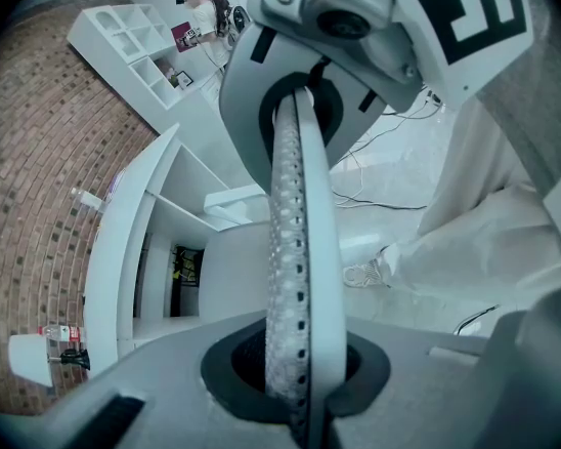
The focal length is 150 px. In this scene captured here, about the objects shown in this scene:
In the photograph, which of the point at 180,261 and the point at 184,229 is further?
the point at 180,261

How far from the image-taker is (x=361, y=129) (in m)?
0.088

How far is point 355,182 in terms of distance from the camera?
3.108ft

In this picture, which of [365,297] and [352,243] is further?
[352,243]

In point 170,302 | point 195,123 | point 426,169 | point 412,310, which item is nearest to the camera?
point 412,310

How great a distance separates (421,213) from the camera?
0.730m

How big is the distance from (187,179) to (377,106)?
1.023 metres

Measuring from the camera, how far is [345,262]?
2.604 ft

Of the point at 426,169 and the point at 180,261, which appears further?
the point at 180,261

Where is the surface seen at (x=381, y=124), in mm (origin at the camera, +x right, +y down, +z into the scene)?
(860, -883, 1063)

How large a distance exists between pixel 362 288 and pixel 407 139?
47.58 inches

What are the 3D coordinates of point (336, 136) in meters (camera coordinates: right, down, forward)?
(0.036, -0.059, 0.092)

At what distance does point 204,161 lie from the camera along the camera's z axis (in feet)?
4.969

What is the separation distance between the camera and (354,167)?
993 mm

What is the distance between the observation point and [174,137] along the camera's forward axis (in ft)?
1.950

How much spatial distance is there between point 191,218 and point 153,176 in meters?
0.259

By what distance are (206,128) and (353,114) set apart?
152.8cm

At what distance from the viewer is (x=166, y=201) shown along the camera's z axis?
0.551m

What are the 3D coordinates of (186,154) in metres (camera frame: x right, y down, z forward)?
(-0.482, -0.363, 0.700)

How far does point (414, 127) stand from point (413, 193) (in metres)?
0.745

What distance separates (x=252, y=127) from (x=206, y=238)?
97.4 cm

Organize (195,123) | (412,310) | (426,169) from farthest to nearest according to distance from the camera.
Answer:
(195,123) → (426,169) → (412,310)

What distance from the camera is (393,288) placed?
64.3 centimetres
